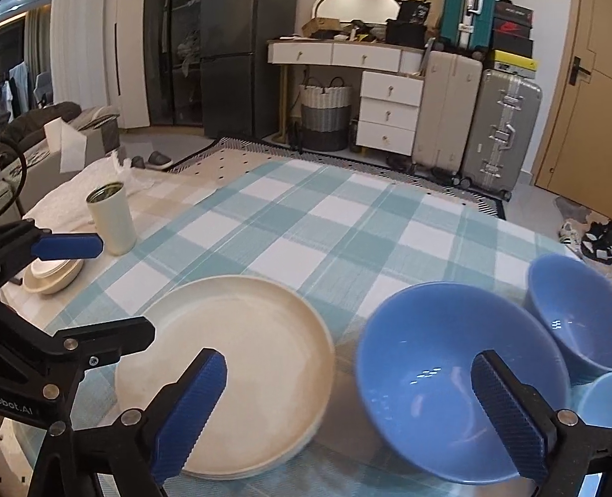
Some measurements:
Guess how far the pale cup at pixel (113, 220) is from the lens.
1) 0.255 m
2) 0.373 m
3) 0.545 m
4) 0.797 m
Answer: 3
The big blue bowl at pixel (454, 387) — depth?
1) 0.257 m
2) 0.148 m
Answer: 1
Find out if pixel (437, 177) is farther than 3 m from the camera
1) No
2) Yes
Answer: 1
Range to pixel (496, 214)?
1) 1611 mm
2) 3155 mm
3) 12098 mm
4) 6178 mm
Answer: 1
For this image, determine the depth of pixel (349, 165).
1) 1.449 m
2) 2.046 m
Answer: 2
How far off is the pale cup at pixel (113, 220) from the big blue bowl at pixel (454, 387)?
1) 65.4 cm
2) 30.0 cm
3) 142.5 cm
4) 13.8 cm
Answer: 1
